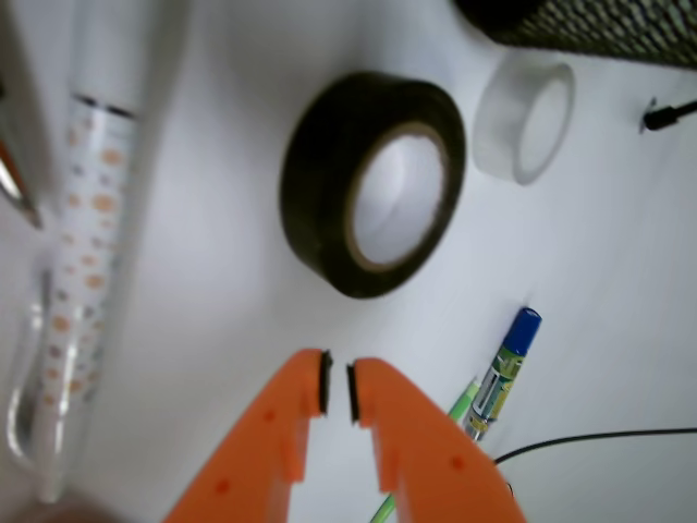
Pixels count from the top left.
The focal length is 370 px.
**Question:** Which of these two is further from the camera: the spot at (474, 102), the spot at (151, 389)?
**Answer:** the spot at (474, 102)

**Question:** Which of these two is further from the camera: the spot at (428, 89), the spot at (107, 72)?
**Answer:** the spot at (428, 89)

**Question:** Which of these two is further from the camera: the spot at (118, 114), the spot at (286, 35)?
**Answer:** the spot at (286, 35)

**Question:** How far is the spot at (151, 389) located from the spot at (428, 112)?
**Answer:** 0.103 meters

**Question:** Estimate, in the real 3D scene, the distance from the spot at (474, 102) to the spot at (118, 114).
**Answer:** 0.119 meters

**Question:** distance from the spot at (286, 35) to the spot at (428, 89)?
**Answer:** 0.037 meters

